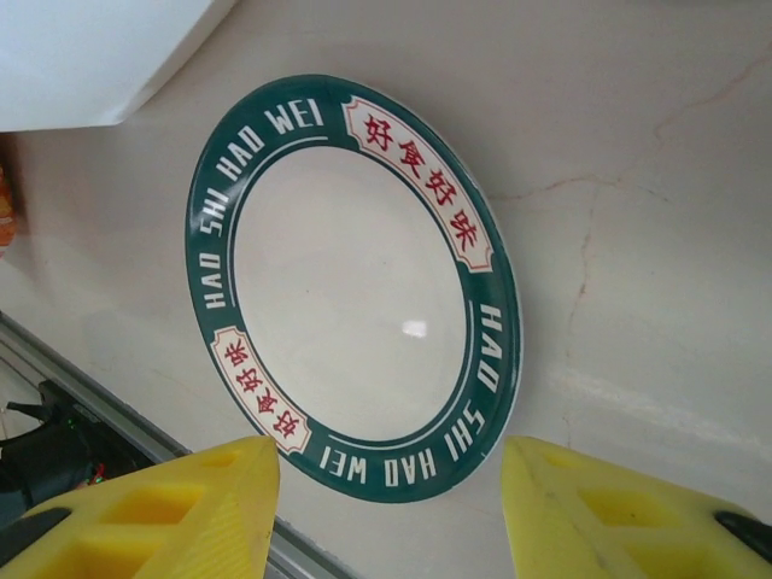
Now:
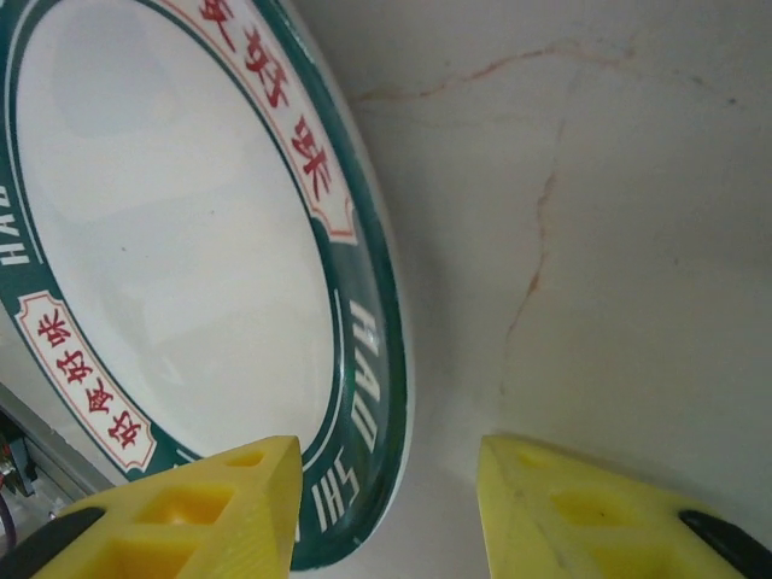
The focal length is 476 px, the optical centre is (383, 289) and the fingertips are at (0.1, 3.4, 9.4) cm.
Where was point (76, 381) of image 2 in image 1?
[250, 391]
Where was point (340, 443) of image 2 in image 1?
[468, 397]
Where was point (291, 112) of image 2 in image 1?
[453, 208]
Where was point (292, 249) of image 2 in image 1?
[440, 281]
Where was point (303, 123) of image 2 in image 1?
[461, 213]
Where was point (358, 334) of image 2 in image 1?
[486, 323]
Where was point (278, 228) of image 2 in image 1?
[431, 270]
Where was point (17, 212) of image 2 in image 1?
[223, 272]
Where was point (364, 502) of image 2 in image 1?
[488, 429]
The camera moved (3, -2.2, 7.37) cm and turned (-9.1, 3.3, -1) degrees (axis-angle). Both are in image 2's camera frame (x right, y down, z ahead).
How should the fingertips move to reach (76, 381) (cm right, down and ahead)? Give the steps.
In image 1: (250, 391)
Lens distortion: small
Without the rotation = (250, 391) rotated by (9.1, -3.3, 1) degrees = (222, 312)
Parallax in x = 222 - 76 = 146 px
Pixels from centre = 222 - 383 = -161 px
Depth = (focal length * move right - pixels from centre * move ahead) / parallax = (476 * 3 - (-161) * 7.37) / 146 = (1428 - (-1186.57)) / 146 = 2614.57 / 146 = 17.9 cm
Right of the camera: about -11.7 cm
Down from the camera: about 3.5 cm
Offset = (right, down, depth) - fingertips = (-11.7, 3.5, 17.9) - (0.1, 3.4, 9.4) = (-11.8, 0.1, 8.5) cm
Between the fingers? no
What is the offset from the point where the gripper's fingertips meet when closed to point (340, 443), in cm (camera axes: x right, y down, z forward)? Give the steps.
In image 1: (468, 397)
Lens distortion: small
Without the rotation = (468, 397) rotated by (9.1, -3.3, 1) degrees = (437, 320)
Parallax in y = 320 - 443 = -123 px
Pixels from centre = 320 - 289 = 31 px
Depth = (focal length * move down - pixels from centre * move ahead) / parallax = (476 * (-2.2) - 31 * 7.37) / (-123) = (-1047.2 - 228.47) / (-123) = -1275.67 / (-123) = 10.4 cm
Right of the camera = (x - centre x) * depth / focal length = (340 - 383) * 10.4 / 476 = -0.9 cm
Down from the camera = (y - centre y) * depth / focal length = (443 - 289) * 10.4 / 476 = 3.4 cm
Offset = (right, down, depth) - fingertips = (-0.9, 3.4, 10.4) - (0.1, 3.4, 9.4) = (-1.0, 0.0, 1.0) cm
Between the fingers? maybe
